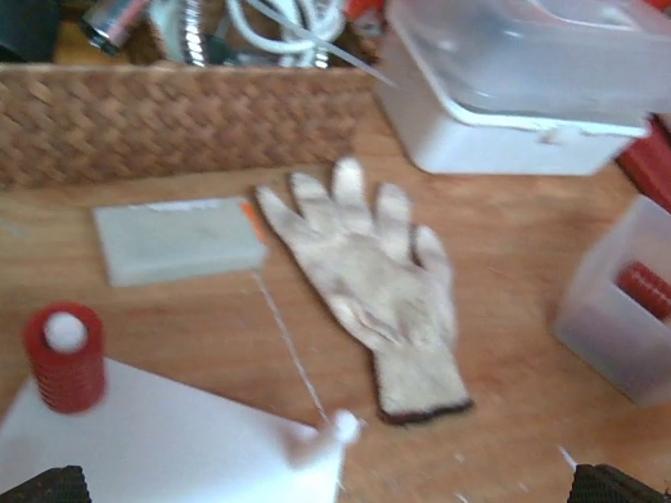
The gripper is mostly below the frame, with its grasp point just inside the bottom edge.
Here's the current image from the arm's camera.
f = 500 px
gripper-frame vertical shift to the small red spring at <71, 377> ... Down: 4.1 cm.
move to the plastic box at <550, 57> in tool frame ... Right: 17.0 cm / up: 8.5 cm / forward: 35.9 cm.
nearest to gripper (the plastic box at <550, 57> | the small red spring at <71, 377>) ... The small red spring.
